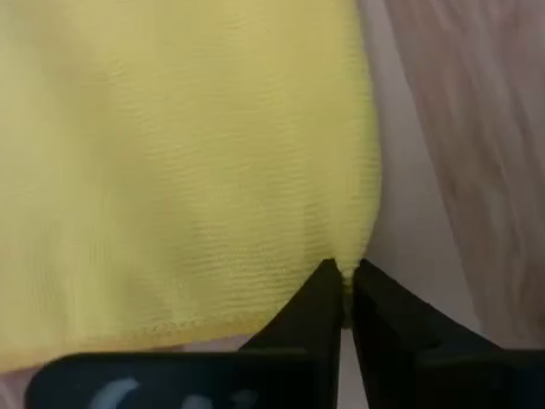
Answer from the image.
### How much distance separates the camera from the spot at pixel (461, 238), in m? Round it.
0.10 m

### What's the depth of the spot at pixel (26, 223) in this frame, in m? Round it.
0.12 m

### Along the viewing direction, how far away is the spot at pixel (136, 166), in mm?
117 mm

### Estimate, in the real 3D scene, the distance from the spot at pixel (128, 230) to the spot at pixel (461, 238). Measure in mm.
97 mm

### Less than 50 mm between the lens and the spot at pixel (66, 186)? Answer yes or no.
No

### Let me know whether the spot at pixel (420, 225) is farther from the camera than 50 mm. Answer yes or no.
Yes

